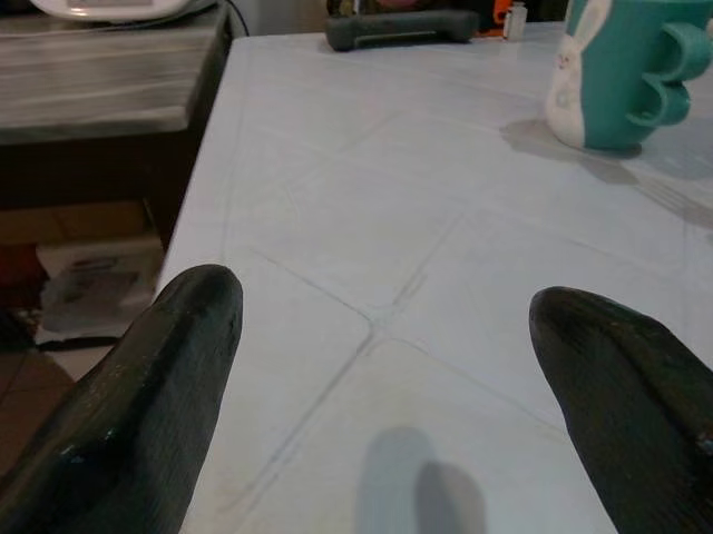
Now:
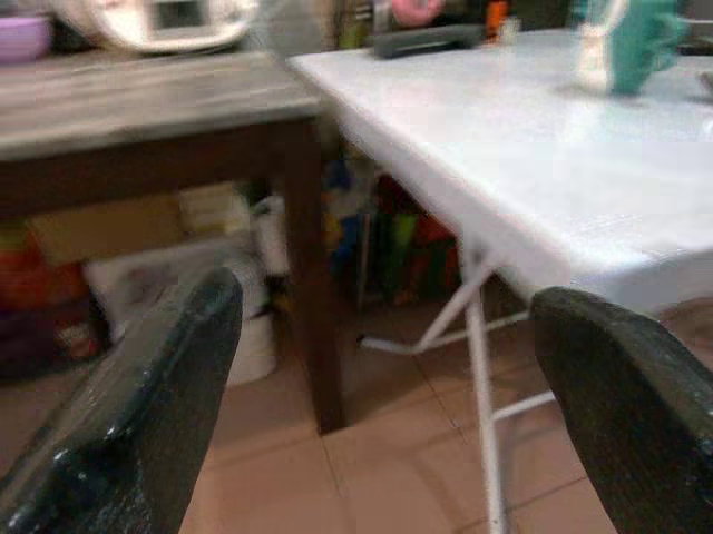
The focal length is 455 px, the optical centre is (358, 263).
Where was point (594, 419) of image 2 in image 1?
on the gripper
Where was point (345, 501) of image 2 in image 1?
out of view
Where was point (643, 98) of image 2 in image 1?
[638, 161]
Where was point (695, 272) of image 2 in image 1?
out of view
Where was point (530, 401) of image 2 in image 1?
hidden
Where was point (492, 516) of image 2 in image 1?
out of view
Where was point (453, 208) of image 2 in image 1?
hidden
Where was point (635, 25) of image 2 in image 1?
[627, 43]
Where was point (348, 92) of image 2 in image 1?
[239, 101]
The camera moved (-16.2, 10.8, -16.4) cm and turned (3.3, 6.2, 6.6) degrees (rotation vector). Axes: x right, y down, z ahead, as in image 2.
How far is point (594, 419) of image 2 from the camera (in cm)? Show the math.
Same point in image 1: it moves with the camera, so can't triangulate
Estimated depth ≈ 7.8 cm
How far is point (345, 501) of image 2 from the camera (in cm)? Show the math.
Same point in image 1: out of view, so can't triangulate
Estimated depth ≈ 86.0 cm
